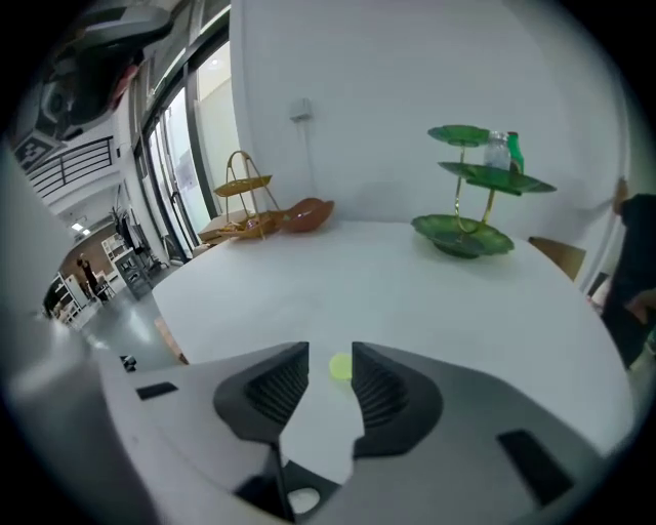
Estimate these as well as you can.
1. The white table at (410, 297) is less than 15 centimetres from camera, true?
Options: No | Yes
No
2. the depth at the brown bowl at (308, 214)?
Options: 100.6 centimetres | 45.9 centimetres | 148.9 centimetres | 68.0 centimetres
45.9 centimetres
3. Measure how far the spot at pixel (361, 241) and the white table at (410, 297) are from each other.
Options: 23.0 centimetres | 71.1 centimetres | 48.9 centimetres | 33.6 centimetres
23.0 centimetres
